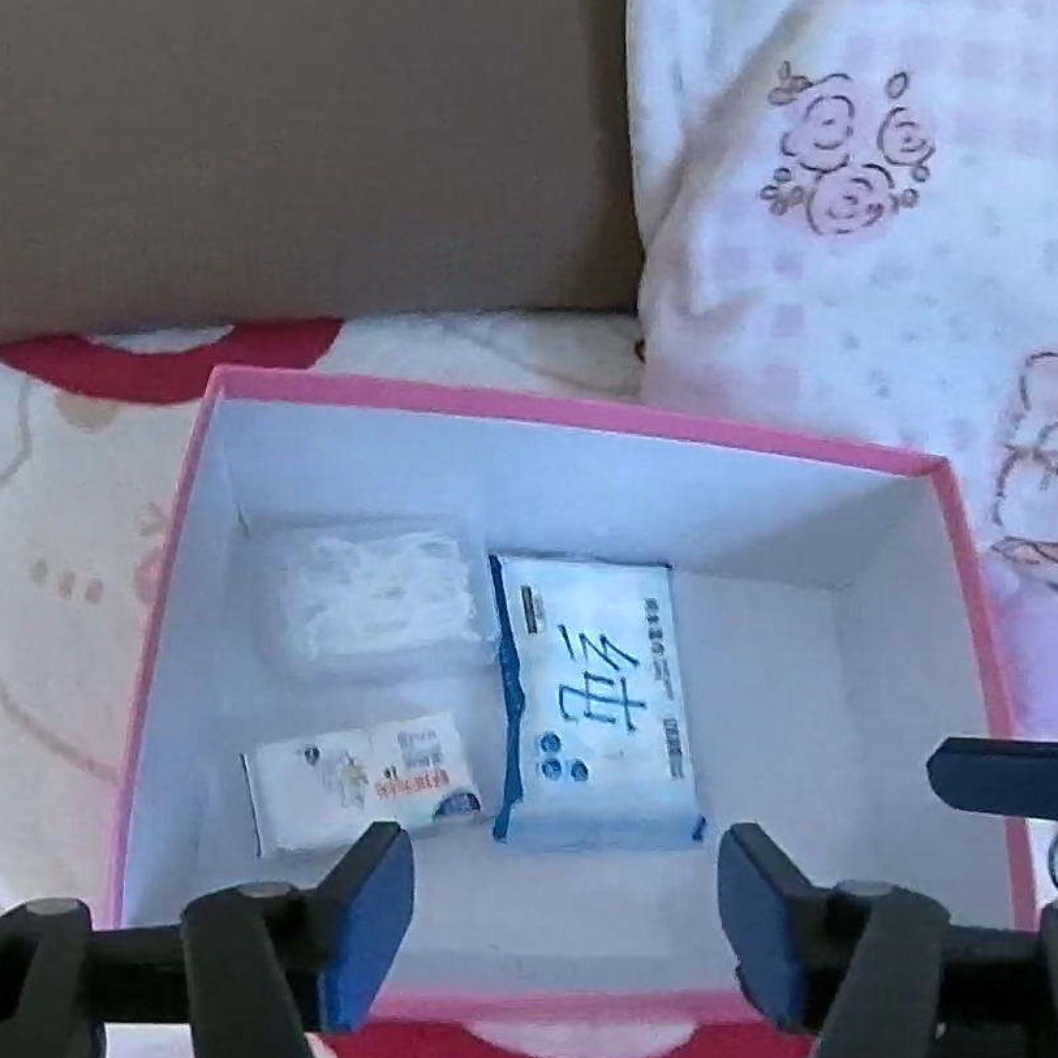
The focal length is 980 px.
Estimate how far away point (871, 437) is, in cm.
39.4
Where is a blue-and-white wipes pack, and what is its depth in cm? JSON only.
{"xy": [594, 708], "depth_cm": 38.3}
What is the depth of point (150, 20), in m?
0.32
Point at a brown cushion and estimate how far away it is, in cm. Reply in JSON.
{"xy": [90, 115], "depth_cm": 34.1}
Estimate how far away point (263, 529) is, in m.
0.40
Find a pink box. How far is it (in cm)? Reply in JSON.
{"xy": [971, 624], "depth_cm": 34.3}
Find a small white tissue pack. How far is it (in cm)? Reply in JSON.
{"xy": [364, 786], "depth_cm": 34.9}
